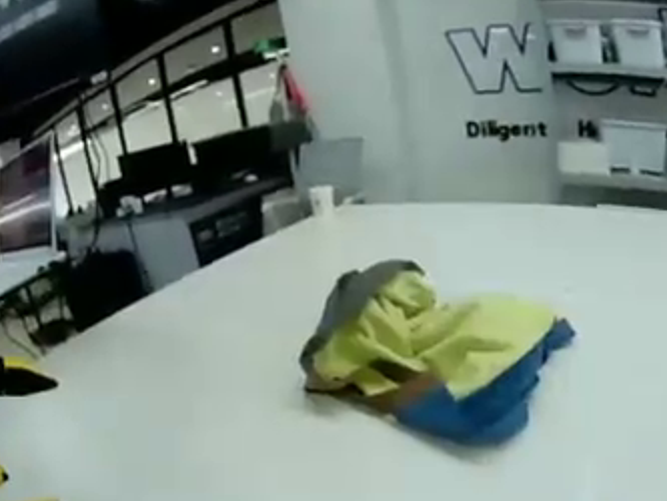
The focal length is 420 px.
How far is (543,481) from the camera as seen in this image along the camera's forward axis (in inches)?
9.18

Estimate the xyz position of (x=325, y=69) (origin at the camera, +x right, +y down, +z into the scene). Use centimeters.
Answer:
(-3.4, -123.1, 269.1)

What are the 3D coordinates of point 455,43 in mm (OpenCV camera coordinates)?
(806, -1382, 2482)

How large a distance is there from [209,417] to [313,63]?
2760 mm

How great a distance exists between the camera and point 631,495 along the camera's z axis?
0.20m

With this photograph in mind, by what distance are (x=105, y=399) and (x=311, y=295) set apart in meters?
0.33

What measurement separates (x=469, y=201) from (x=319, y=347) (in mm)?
2579

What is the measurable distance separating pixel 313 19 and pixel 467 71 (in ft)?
3.51

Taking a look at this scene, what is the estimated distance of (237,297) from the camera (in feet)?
2.22

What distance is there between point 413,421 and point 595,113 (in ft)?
8.65

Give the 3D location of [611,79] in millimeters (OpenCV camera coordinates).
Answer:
(1690, -1117, 2040)

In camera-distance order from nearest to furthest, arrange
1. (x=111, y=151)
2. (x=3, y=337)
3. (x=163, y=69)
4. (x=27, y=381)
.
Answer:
1. (x=27, y=381)
2. (x=3, y=337)
3. (x=163, y=69)
4. (x=111, y=151)

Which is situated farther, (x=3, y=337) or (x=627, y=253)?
(x=3, y=337)

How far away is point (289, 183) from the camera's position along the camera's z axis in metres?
2.85

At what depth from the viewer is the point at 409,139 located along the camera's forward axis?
106.90 inches

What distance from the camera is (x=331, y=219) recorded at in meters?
1.17

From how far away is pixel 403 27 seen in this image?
2580 mm

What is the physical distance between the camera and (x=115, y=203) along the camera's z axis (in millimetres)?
2662

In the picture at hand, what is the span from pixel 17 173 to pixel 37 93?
0.23m

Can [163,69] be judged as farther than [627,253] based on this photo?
Yes

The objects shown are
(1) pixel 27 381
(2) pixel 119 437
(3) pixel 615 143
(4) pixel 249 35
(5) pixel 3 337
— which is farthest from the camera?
(4) pixel 249 35

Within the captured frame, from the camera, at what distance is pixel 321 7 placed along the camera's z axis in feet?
8.43

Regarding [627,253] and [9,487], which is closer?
[9,487]
